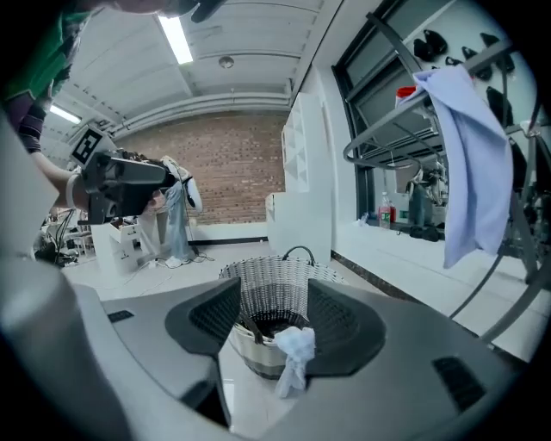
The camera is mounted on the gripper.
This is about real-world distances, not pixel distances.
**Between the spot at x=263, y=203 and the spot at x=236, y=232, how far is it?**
Roughly 2.3 feet

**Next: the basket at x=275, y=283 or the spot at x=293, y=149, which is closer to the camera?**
The basket at x=275, y=283

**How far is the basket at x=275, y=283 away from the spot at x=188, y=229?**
Roughly 7.2 feet

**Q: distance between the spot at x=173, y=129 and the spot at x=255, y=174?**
Roughly 6.4 feet

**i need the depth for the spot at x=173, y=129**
Roughly 6.4 feet

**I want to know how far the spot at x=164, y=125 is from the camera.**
Roughly 6.2 feet

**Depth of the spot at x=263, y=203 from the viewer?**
Roughly 7.6 feet

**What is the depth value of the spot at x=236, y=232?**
Roughly 7.5 feet

